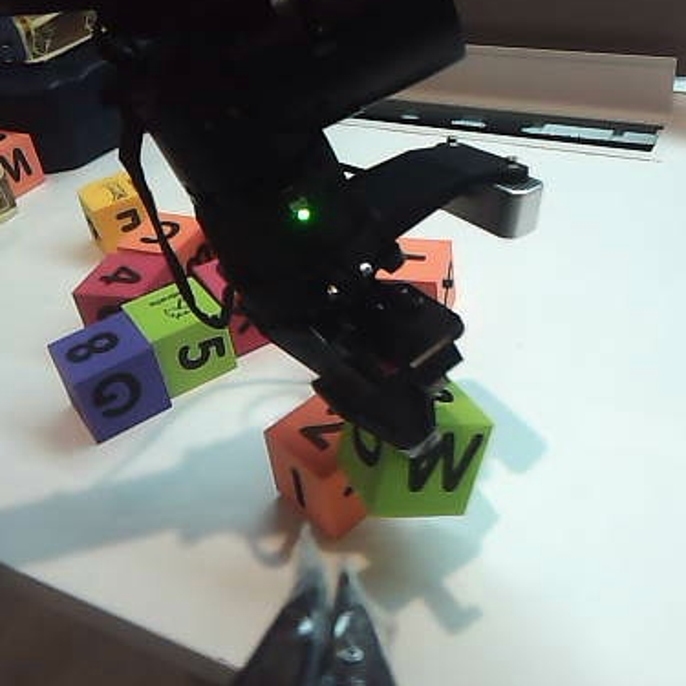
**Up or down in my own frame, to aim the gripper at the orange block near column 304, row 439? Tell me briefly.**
Move down.

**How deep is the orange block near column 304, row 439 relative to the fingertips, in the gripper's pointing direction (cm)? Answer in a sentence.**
To be level with the orange block near column 304, row 439, the gripper must still advance 25.8 cm.

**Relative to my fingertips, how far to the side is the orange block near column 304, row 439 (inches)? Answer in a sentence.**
Relative to the jaws, the side-to-side position of the orange block near column 304, row 439 is 1.9 in to the left.

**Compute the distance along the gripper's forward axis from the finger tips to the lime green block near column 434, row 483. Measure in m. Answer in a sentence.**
Ignoring sideways offset, the lime green block near column 434, row 483 is ahead of the fingertips along the approach axis by 0.212 m.

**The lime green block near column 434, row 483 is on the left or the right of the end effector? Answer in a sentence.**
In this image, the lime green block near column 434, row 483 sits on the gripper's right.

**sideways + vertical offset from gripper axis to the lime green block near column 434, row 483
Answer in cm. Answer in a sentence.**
Move the gripper 1.8 cm to the right and 20.6 cm down.

